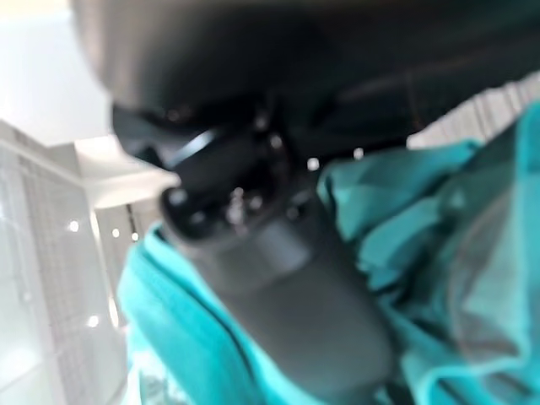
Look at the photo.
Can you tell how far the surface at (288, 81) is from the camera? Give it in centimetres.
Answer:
5.2cm
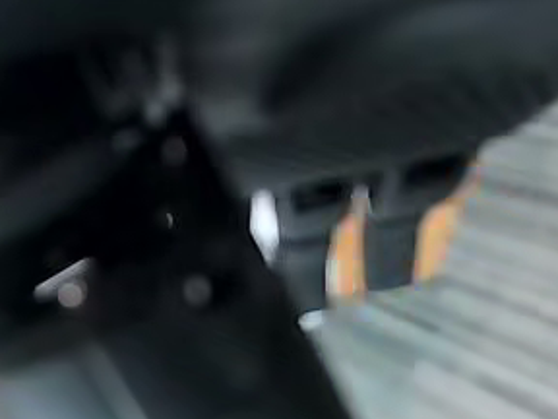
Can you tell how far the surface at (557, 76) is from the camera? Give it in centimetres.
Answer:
8.3cm
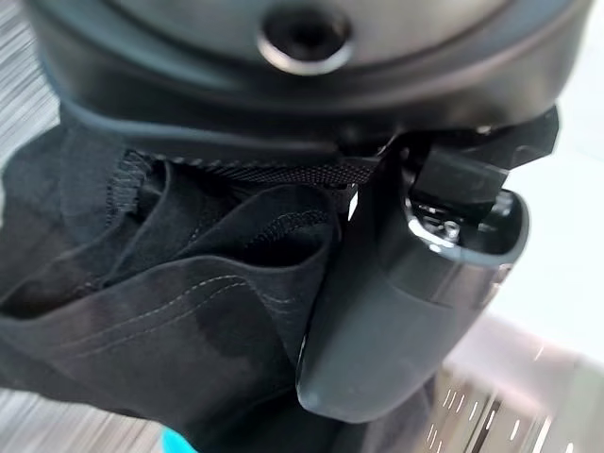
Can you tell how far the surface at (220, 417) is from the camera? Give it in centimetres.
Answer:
10.7cm
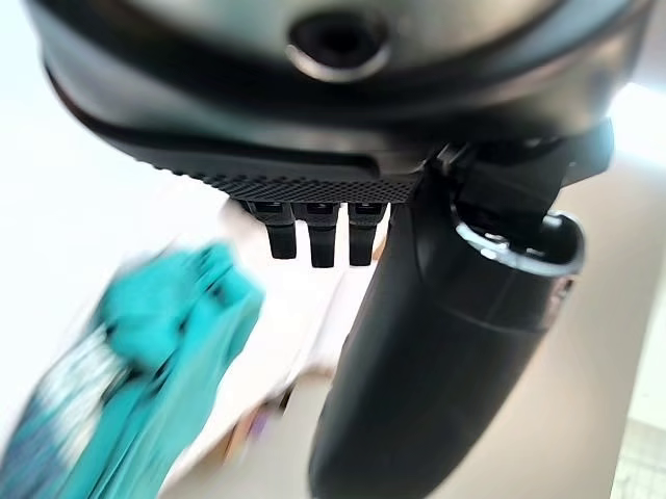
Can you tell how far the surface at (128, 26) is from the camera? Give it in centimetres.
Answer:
4.0cm
